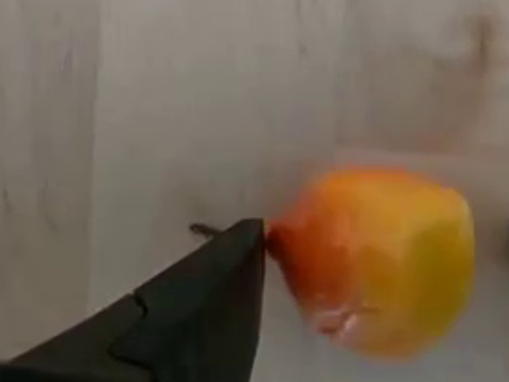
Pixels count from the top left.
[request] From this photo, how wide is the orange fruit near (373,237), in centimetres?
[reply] Around 3.4 centimetres, I'd say.
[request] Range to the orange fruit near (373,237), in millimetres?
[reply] About 97 millimetres.
